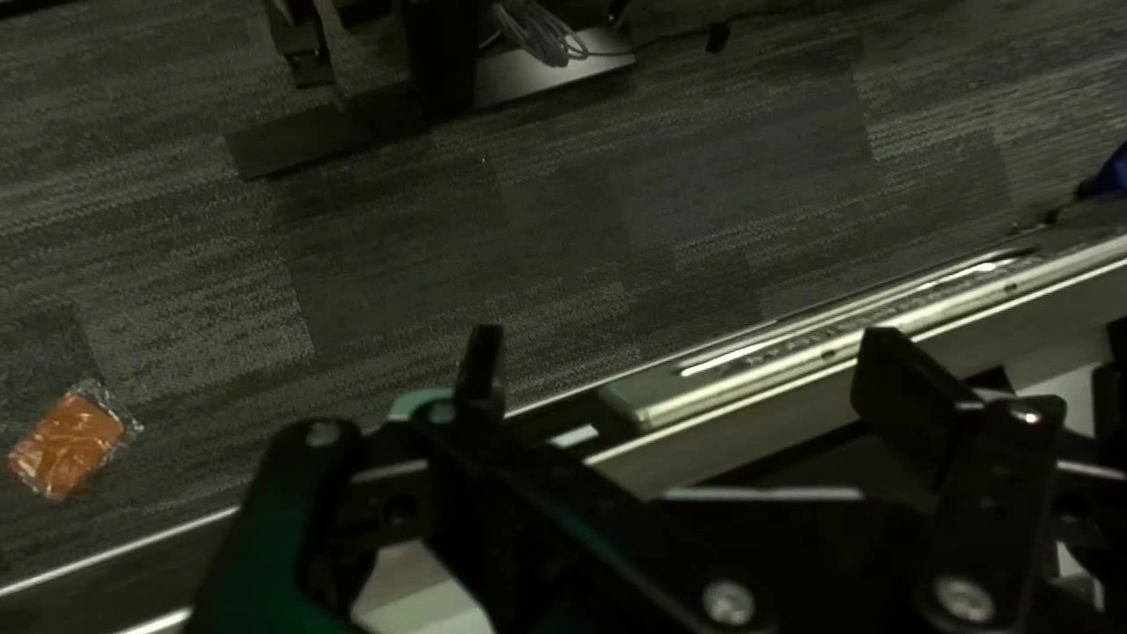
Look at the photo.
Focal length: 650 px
Q: Figure out the length of the orange packet. A rough figure will do. Tell me briefly.
A: I'd put the orange packet at 19cm.
Q: Ignore everything else; how wide is the orange packet? A rough figure will do. Tell me briefly.
A: It measures about 12cm.
Q: Report the depth value at the orange packet. A rough figure will do. Tell me briefly.
A: Estimated at 106cm.
